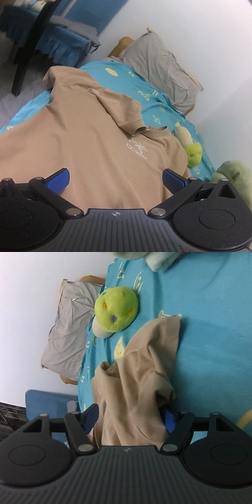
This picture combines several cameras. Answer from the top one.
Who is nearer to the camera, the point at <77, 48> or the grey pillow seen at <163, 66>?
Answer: The point at <77, 48>.
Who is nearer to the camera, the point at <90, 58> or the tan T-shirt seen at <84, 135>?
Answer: The tan T-shirt seen at <84, 135>.
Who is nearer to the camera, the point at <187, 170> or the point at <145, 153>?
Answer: The point at <145, 153>.
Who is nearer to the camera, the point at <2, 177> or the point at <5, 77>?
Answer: The point at <2, 177>.
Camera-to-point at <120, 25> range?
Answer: 1.013 meters.
